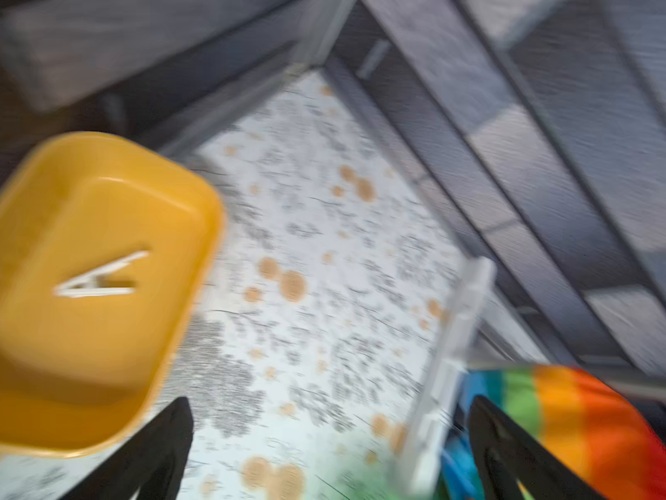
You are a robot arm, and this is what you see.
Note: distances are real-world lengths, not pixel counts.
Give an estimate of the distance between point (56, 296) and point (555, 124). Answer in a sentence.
The 3D distance between point (56, 296) and point (555, 124) comes to 60.9 centimetres.
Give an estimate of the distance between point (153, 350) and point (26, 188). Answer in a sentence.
The 3D distance between point (153, 350) and point (26, 188) comes to 17.6 centimetres.
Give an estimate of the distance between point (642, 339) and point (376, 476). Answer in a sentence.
The 3D distance between point (642, 339) and point (376, 476) comes to 52.2 centimetres.
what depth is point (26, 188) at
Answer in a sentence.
Point (26, 188) appears at a camera distance of 23.4 centimetres.
